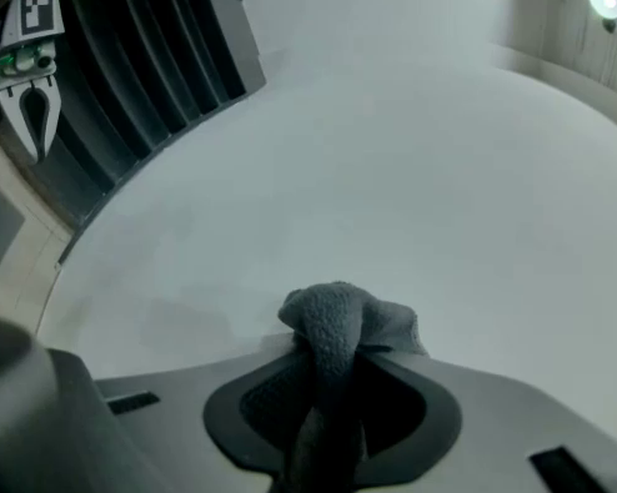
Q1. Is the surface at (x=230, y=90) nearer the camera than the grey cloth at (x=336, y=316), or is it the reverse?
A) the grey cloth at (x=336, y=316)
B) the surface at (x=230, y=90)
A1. A

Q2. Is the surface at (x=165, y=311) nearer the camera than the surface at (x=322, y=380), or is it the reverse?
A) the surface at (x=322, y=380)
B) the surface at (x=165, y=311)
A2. A

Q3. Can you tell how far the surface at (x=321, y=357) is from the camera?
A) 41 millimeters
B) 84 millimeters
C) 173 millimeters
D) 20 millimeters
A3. B

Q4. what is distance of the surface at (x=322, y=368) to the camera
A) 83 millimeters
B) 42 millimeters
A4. A

